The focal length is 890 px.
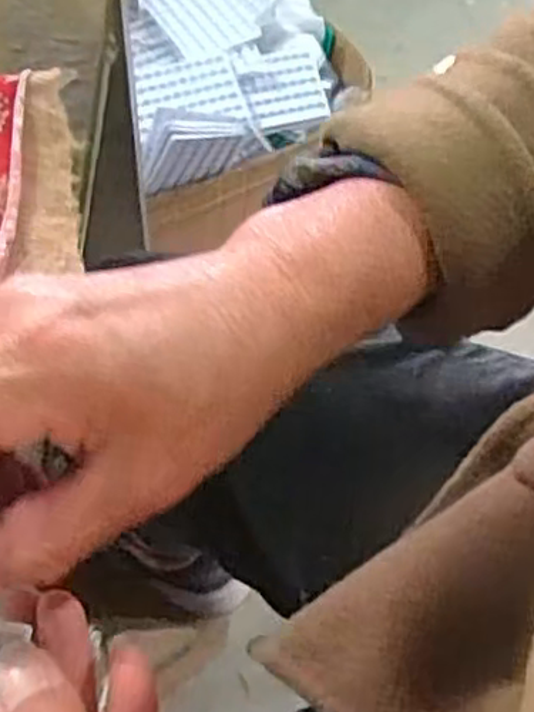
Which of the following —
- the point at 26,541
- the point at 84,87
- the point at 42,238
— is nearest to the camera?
the point at 26,541

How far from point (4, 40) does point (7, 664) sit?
0.314m

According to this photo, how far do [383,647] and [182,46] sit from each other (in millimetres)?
761

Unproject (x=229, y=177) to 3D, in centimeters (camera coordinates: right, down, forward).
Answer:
(-4.0, -19.1, 93.0)

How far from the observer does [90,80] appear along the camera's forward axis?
426 millimetres

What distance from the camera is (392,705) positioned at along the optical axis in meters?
0.327

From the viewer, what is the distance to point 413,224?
10.44 inches

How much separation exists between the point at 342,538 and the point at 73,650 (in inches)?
7.69

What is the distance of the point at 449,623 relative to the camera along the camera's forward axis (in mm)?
337

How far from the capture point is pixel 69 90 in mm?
419

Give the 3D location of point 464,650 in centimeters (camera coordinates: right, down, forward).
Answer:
(7.1, 10.5, 33.3)

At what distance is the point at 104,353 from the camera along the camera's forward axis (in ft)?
0.720

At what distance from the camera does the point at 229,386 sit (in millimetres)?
238

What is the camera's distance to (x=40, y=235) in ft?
1.193

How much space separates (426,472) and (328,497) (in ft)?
0.157

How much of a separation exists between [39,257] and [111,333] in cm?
15.0

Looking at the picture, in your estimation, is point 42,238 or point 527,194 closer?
point 527,194

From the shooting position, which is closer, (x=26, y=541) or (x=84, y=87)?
(x=26, y=541)

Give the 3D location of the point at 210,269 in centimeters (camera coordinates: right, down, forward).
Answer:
(-1.7, -2.5, 25.5)

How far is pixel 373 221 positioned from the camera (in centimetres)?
26.3

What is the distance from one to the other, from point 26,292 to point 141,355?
35 millimetres

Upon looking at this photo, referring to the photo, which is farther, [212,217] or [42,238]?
[212,217]

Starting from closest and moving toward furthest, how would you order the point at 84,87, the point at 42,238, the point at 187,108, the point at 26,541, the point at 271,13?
the point at 26,541, the point at 42,238, the point at 84,87, the point at 187,108, the point at 271,13
